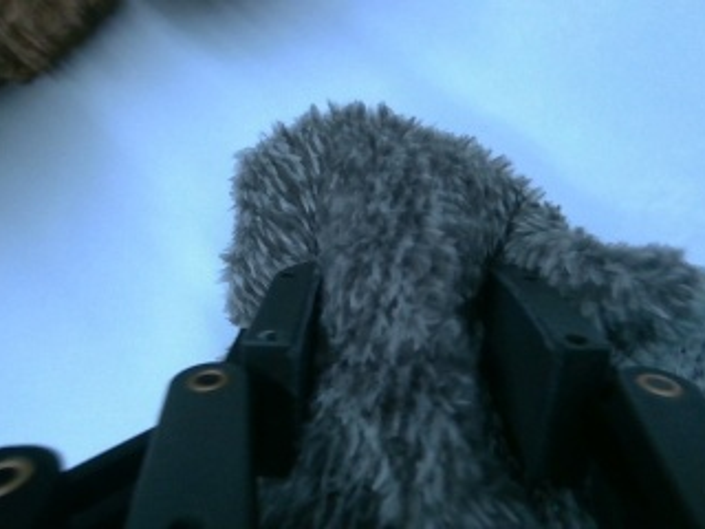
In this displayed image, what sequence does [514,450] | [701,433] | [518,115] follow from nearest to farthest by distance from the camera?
[701,433]
[514,450]
[518,115]

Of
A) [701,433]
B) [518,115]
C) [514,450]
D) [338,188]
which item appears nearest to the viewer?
[701,433]

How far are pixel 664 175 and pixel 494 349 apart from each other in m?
0.089

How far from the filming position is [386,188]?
93 mm

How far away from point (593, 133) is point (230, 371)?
0.128m

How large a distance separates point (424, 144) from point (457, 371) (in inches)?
1.90

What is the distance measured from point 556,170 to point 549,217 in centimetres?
4.8

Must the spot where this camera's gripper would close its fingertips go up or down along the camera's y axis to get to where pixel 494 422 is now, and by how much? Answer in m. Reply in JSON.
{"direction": "down", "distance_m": 0.021}

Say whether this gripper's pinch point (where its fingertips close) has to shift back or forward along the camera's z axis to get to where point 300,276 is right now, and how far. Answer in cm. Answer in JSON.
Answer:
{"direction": "back", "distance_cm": 2.1}

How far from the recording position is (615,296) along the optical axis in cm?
8.5

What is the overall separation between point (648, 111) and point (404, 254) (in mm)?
108

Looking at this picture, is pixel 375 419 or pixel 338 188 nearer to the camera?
pixel 375 419

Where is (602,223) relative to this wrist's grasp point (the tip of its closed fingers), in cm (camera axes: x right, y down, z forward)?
(5.9, -1.8, 1.9)

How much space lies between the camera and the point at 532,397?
73 mm

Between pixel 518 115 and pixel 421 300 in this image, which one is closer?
pixel 421 300

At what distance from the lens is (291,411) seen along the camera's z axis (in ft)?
0.231

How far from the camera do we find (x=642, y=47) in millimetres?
151

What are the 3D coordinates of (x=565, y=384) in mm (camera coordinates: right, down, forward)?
(30, 17, 67)

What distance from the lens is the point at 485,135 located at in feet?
0.481

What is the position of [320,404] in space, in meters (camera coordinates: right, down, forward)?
(-0.005, 0.022, 0.076)

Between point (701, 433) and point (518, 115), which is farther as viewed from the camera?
point (518, 115)

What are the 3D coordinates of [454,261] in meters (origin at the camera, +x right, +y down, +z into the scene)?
(0.018, -0.001, 0.084)

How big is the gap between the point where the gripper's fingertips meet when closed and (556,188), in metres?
0.062

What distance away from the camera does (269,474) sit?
0.242 ft

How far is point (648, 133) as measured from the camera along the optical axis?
139 mm

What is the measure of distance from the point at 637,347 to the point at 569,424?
28 mm

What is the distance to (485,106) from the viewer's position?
0.151 meters
